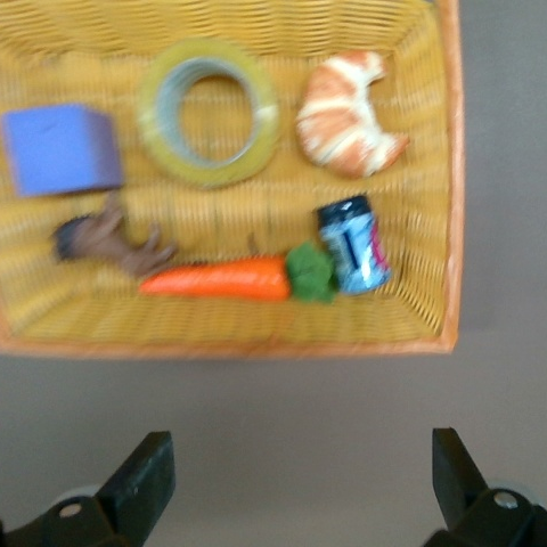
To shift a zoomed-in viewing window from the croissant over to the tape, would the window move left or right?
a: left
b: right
a
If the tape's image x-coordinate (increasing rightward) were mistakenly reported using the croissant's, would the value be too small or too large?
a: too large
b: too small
a
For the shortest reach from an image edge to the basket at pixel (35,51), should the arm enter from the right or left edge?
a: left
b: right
a
